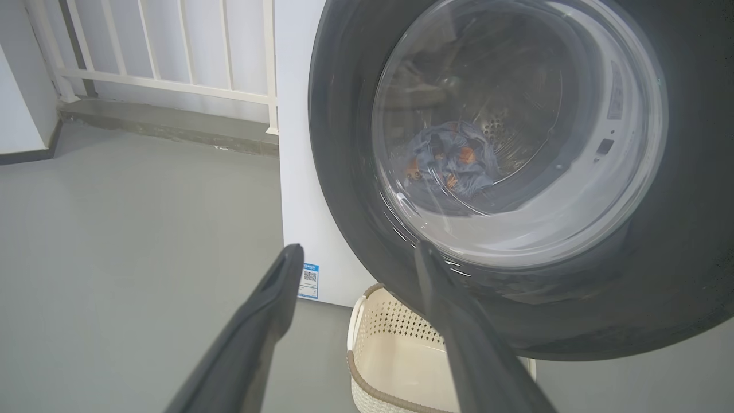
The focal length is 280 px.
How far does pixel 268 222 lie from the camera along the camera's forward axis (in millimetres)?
844

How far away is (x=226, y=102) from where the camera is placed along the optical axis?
121.6cm

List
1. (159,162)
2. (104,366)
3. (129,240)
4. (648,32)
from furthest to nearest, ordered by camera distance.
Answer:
(159,162), (129,240), (104,366), (648,32)

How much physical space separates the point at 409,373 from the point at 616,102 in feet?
1.84

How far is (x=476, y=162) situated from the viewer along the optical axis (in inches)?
19.64

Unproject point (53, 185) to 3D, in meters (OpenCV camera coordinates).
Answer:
(-1.038, -0.055, 0.877)

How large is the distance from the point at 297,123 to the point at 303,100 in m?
0.04

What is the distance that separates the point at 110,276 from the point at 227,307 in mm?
303

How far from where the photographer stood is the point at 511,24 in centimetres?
34.0

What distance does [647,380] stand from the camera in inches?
21.38

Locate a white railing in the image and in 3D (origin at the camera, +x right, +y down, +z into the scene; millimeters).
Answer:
(183, 86), at (-762, -479, 1144)

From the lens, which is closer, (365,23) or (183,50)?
(365,23)

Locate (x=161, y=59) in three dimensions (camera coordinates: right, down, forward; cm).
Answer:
(-82.3, -57.4, 109.3)

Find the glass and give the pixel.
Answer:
(453,158)

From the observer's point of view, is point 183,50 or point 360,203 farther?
point 183,50

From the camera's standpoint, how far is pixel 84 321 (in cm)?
53.6

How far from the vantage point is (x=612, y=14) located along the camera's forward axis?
0.30 metres

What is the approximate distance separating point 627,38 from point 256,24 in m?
1.09

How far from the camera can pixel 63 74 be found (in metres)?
1.12
